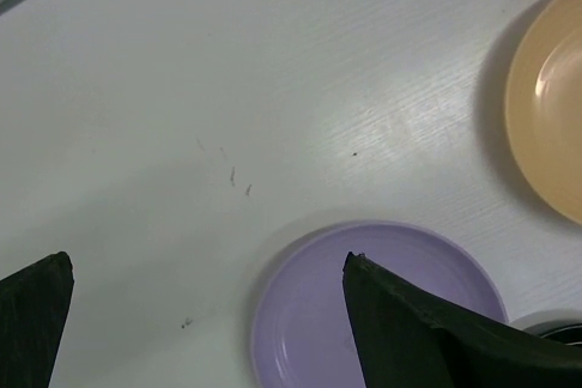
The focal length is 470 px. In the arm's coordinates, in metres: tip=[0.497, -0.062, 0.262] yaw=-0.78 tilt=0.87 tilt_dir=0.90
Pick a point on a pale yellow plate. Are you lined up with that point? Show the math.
Pale yellow plate: at (556, 80)
Where the gripper would land, going straight down: (256, 224)
Offset right in the picture ≈ 0.233 m
Offset up in the picture ≈ 0.110 m
Picture right, in the arm's axes = (cos(yaw), sin(yaw)) = (cos(-0.78), sin(-0.78)) = (0.711, -0.703)
Picture up, in the arm's axes = (-sin(yaw), cos(yaw)) = (0.703, 0.711)
Move = offset right * picture right + offset up * picture up = 0.233 * (0.711, -0.703) + 0.110 * (0.703, 0.711) = (0.243, -0.086) m
New position = tip + move = (0.497, -0.062) + (0.243, -0.086) = (0.740, -0.148) m
Length of the move = sqrt(0.243^2 + (-0.086)^2) = 0.258 m
Lined up (within 0.02 m)? 0.258 >= 0.02, so no
